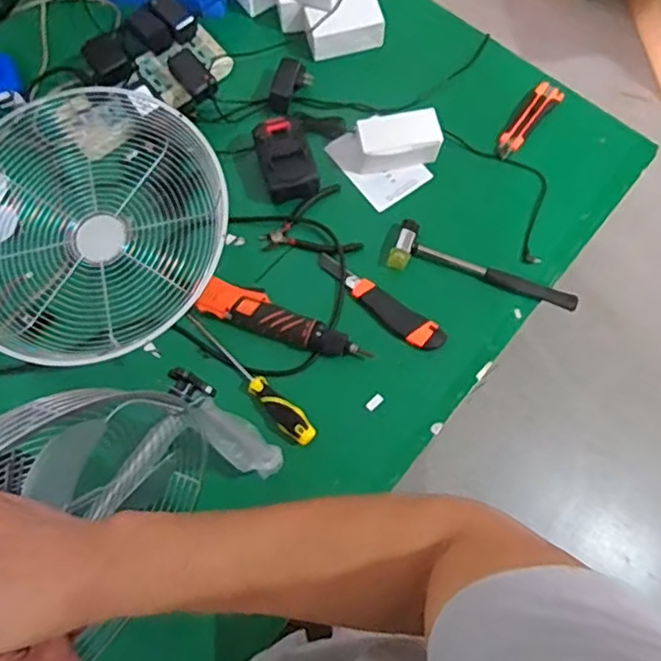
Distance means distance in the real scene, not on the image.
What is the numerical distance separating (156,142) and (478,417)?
991 mm

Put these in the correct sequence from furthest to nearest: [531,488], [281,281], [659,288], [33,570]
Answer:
[659,288] → [531,488] → [281,281] → [33,570]

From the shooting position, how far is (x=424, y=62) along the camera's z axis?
1.009m

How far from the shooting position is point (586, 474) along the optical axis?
145.4cm

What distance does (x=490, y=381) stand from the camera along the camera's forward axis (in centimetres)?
151.1

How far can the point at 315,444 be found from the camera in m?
0.818

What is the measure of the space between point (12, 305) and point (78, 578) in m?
0.617

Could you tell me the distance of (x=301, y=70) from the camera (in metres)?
0.963

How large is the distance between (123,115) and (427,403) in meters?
0.620

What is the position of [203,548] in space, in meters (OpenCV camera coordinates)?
(-0.077, 0.132, 0.371)

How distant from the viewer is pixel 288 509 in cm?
39.2

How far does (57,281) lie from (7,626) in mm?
614

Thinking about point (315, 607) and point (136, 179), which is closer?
point (315, 607)

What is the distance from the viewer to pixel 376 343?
0.852m

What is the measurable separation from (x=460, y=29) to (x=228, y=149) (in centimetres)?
42.8

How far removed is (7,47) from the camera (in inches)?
40.07

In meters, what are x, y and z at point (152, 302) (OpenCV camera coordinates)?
(-0.250, -0.039, 0.865)

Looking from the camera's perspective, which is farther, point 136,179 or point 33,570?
point 136,179

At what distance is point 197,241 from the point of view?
2.921 ft

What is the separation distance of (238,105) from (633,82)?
1.423 m

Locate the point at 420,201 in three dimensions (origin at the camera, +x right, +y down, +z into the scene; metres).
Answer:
(0.133, -0.190, 0.908)

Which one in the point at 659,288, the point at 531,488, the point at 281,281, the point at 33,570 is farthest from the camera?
the point at 659,288

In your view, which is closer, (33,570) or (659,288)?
(33,570)
